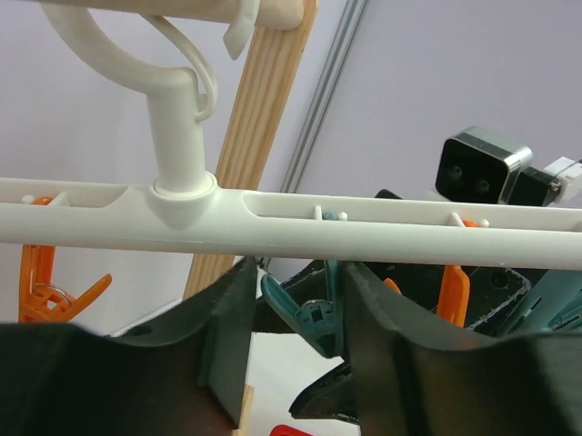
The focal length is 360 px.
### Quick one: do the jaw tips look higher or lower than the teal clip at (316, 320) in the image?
In the image, the jaw tips appear higher than the teal clip at (316, 320).

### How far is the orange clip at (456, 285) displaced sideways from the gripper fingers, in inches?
Maybe 2.5in to the right.

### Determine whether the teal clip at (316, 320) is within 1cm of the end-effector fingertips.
no

